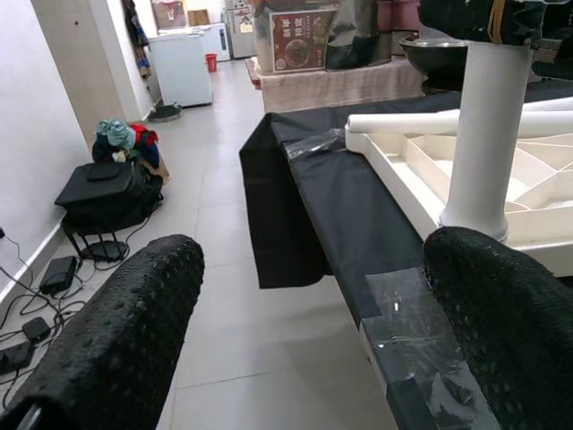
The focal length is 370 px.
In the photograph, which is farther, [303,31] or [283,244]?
[303,31]

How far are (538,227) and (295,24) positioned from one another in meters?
0.995

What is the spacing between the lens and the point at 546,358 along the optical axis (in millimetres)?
61

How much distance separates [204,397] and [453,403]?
2.825 feet

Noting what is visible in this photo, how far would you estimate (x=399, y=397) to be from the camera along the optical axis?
8.40 inches

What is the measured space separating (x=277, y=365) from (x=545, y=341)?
1002mm

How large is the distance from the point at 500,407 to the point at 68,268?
156.3 centimetres

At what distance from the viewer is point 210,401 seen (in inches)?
35.94

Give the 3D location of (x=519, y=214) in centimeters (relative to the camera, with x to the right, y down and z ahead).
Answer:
(19.1, 0.3, 29.9)

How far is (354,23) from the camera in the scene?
1.115 metres

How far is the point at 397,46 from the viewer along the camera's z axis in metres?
1.205

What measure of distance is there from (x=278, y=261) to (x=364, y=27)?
780mm

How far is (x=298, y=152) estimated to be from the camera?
1.784 feet

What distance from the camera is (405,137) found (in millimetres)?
485

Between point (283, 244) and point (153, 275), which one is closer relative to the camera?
point (153, 275)

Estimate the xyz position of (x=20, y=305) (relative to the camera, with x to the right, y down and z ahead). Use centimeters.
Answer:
(-93.3, 33.2, 126.2)

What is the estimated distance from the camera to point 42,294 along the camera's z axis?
1302mm

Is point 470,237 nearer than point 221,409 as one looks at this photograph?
Yes

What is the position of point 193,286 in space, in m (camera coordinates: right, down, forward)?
(-0.024, 0.019, 0.093)

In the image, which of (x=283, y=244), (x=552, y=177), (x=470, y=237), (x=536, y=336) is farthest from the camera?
(x=283, y=244)

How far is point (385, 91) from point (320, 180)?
84.8cm

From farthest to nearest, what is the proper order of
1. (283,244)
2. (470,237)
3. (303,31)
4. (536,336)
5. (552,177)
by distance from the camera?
(303,31) > (283,244) > (552,177) > (470,237) > (536,336)

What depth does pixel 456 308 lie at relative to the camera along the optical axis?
8.6cm
